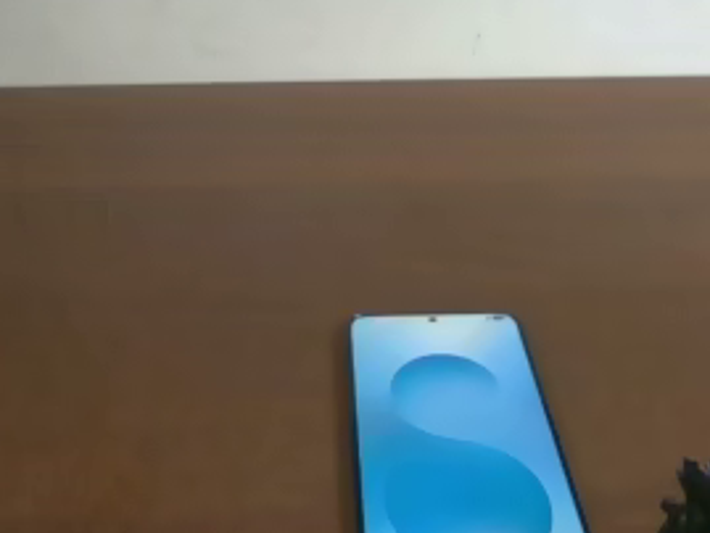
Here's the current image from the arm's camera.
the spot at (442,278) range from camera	427 mm
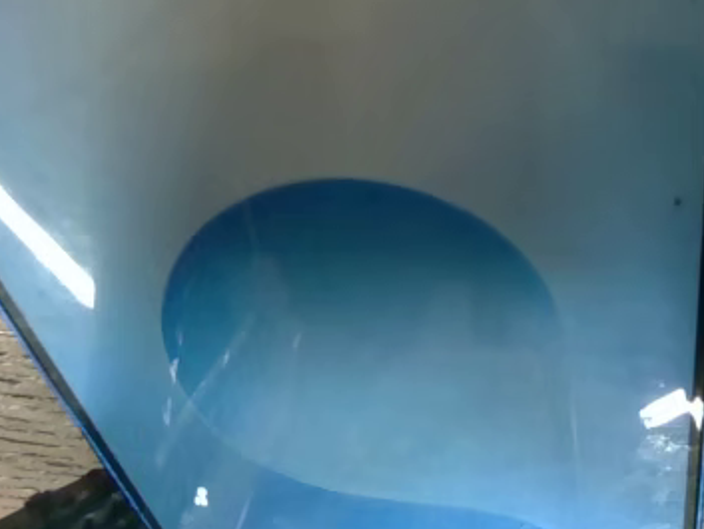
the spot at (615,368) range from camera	75 mm
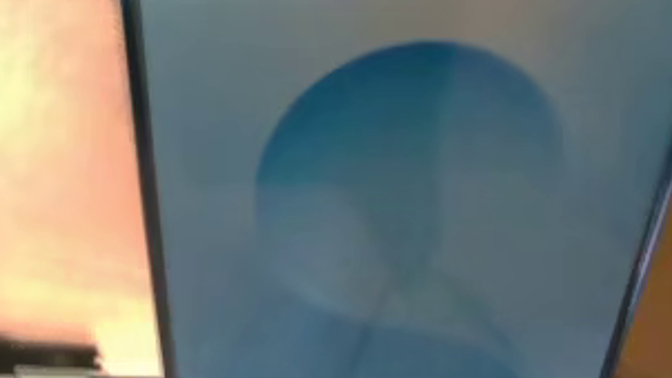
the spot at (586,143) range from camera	107 mm
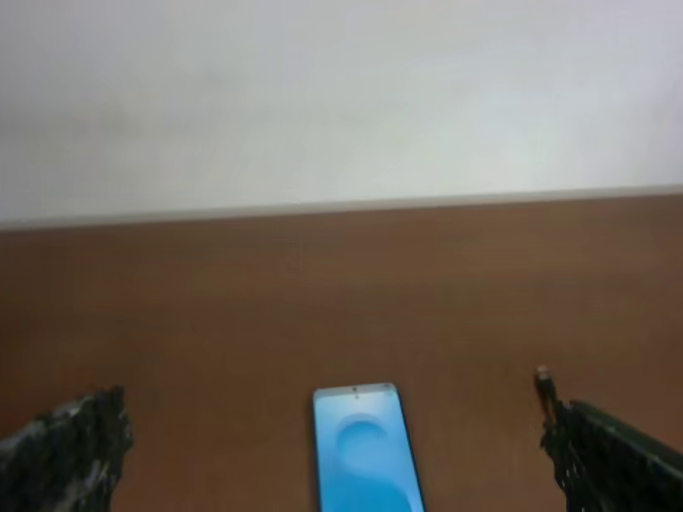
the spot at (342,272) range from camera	524 mm
